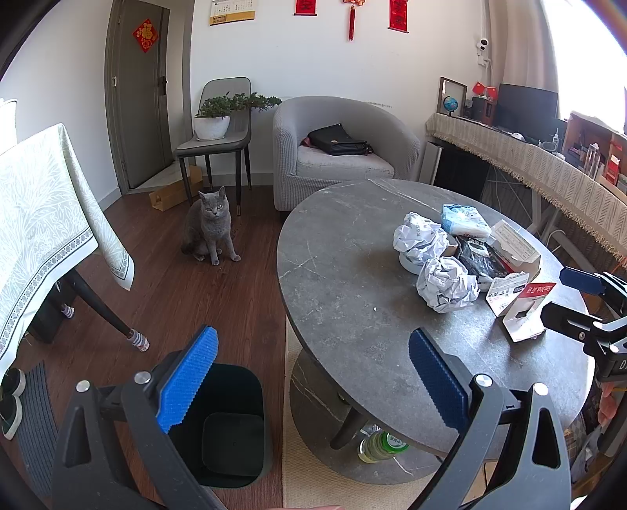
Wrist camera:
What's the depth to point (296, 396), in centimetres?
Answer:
I'd estimate 47.3 cm.
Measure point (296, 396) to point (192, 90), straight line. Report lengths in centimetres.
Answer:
184.5 cm
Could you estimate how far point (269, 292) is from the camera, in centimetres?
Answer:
Estimated at 89.9 cm.
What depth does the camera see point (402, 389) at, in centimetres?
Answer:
The camera is 13.2 cm from point (402, 389).
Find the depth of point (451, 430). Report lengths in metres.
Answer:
Around 0.104 m.
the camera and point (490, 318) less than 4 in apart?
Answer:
nope
